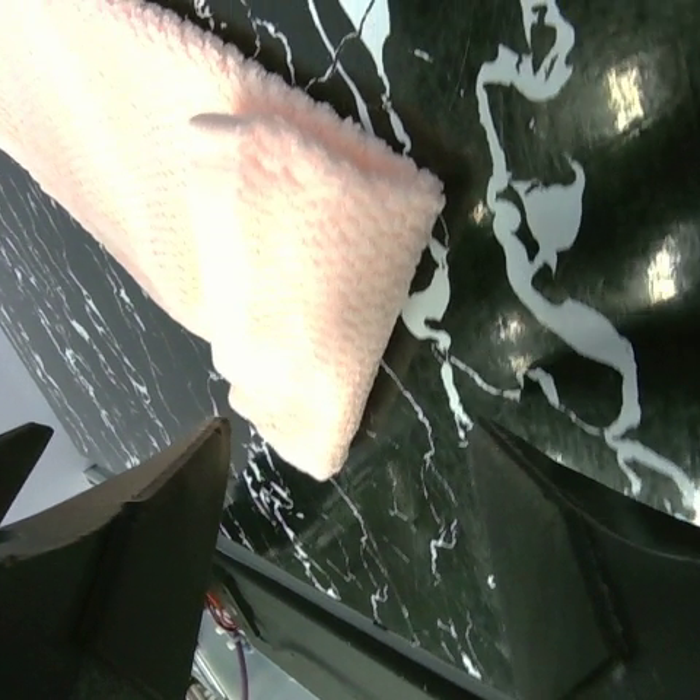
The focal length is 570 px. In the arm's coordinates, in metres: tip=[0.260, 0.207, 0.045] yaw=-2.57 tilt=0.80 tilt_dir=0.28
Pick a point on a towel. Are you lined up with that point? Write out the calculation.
Towel: pixel (264, 219)
Where the gripper would land if it went straight down: (433, 368)
Error right in the picture ≈ -0.037 m
Error up in the picture ≈ 0.044 m
Picture right, in the arm's axes = (cos(yaw), sin(yaw)) = (cos(-2.57), sin(-2.57)) = (-0.841, -0.541)
Picture up, in the arm's axes = (-sin(yaw), cos(yaw)) = (0.541, -0.841)
Move = error right × picture right + error up × picture up = -0.037 × (-0.841, -0.541) + 0.044 × (0.541, -0.841) = (0.055, -0.017) m
New position = tip + move = (0.260, 0.207) + (0.055, -0.017) = (0.315, 0.190) m
Length of the move = √(0.055² + (-0.017)²) = 0.058 m
Lined up (within 0.02 m)? 0.058 ≥ 0.02, so no
